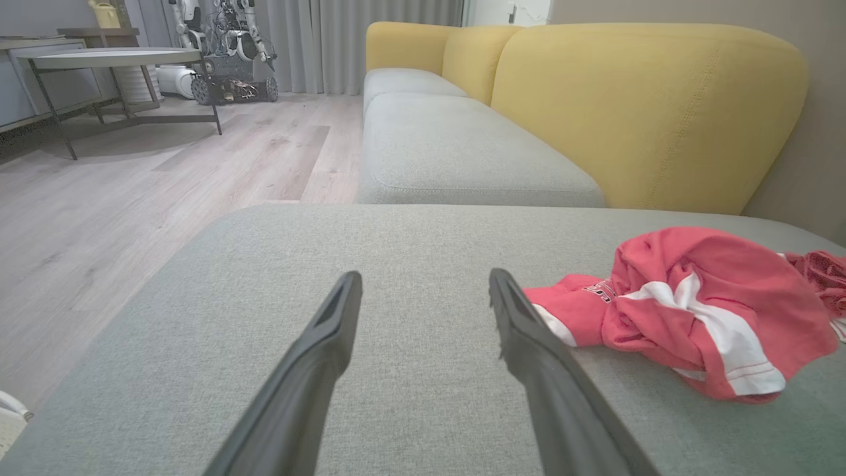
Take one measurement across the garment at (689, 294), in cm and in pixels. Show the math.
Real size ~ 10.9 cm
Edges: (664, 364), (713, 230)
Size in pixels = sqrt((713 - 664)**2 + (364 - 230)**2) = 143 px
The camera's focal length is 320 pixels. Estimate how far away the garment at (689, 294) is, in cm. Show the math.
Depth = focal length * real size / size in pixels = 320 * 10.9 / 143 = 24.4 cm
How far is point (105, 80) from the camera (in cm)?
199.1
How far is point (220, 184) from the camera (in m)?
1.391
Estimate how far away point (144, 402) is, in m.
0.224
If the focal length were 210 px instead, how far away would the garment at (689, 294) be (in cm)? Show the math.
Depth = focal length * real size / size in pixels = 210 * 10.9 / 143 = 16.0 cm
